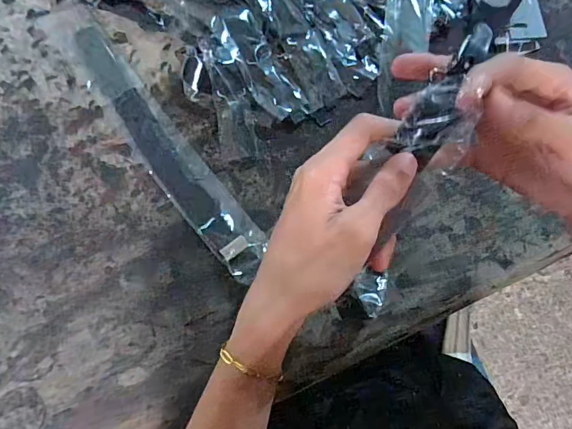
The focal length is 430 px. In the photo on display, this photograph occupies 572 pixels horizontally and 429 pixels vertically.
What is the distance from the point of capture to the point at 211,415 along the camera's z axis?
27.1 cm

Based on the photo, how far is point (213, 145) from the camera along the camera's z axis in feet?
1.525

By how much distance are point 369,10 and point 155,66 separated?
0.803 feet

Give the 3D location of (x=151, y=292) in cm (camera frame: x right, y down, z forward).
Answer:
(-12.6, 7.5, 43.7)

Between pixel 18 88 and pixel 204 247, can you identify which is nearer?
pixel 204 247

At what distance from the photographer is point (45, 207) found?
46.9 centimetres

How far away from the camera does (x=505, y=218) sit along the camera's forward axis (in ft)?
1.365

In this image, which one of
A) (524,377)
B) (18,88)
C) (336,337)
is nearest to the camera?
(336,337)

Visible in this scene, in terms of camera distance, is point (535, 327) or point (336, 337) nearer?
point (336, 337)

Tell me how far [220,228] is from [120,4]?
0.292 m

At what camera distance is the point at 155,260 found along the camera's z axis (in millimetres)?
442

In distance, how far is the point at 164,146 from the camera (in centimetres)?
47.1

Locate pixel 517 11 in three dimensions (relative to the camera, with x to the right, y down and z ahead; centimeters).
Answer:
(26.6, -23.2, 46.5)

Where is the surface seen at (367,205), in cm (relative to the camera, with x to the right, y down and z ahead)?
(4.5, -0.5, 23.3)

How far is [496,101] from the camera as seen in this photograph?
8.39 inches

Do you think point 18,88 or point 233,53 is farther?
point 18,88

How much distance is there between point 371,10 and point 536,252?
0.309 metres

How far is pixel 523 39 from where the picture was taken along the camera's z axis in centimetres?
45.6

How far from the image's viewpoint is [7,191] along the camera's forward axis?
0.479m

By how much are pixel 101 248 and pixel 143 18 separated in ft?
0.869

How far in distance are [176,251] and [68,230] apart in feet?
0.362

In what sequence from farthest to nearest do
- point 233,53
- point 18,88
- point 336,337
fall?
point 18,88 → point 233,53 → point 336,337

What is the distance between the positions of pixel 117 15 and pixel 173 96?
0.122 m
